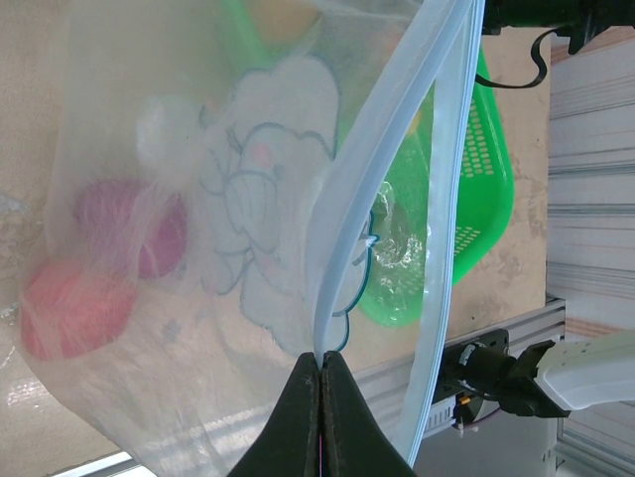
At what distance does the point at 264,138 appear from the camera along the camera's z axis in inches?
12.64

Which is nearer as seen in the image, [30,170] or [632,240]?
[30,170]

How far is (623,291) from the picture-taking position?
2.212 ft

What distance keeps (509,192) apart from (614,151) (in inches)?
14.73

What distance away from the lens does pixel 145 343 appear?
0.321 metres

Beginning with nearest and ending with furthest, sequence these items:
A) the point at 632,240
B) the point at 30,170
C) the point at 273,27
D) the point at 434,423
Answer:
the point at 30,170
the point at 273,27
the point at 434,423
the point at 632,240

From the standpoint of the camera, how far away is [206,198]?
1.059ft

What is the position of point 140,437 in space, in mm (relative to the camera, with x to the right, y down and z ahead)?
(-150, 175, 333)

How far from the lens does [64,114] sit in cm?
29.2

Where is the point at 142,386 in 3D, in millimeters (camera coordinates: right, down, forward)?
(-145, 127, 326)

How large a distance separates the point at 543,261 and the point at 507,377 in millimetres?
298

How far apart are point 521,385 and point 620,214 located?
409 millimetres

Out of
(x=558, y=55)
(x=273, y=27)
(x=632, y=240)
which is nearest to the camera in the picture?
(x=273, y=27)

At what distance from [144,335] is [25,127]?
7.12 inches

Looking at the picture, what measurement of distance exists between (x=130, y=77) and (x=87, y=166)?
7.8 centimetres

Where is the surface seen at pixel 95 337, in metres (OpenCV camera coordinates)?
(-0.170, 0.079, 0.298)

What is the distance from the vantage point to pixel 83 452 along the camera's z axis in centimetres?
31.4

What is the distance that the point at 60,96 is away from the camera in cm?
29.0

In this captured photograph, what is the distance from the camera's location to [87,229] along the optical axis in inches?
11.64

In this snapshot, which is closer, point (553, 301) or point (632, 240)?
point (632, 240)

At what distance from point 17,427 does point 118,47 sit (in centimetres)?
29.9

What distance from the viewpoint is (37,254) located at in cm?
28.8

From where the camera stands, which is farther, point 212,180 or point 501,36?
point 501,36
